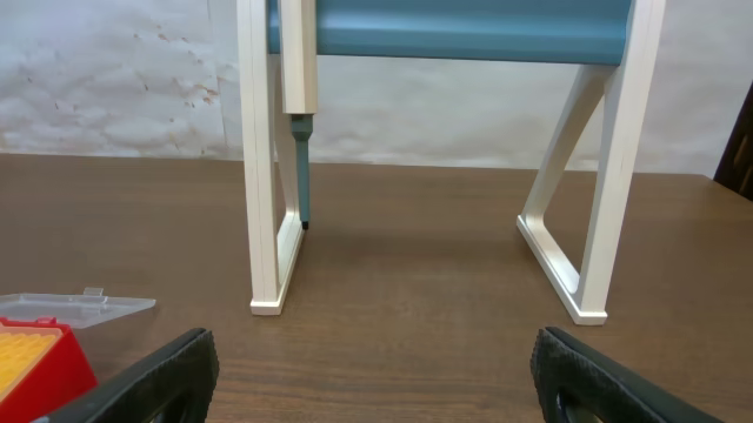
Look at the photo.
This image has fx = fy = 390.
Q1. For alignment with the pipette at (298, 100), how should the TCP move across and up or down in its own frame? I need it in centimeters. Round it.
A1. Left by 6 cm / up by 2 cm.

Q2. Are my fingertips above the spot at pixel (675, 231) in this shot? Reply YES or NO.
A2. NO.

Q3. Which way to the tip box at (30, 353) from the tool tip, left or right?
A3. Left.

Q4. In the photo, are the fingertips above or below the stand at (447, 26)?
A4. Below.

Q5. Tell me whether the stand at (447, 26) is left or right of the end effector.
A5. Right.

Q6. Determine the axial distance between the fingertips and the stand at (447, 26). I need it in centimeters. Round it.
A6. 23 cm.

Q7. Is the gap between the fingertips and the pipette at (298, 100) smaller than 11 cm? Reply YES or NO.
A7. NO.

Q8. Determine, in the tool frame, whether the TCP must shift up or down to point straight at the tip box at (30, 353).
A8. Down.

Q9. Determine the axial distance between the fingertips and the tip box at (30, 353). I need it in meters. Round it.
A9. 0.08 m.

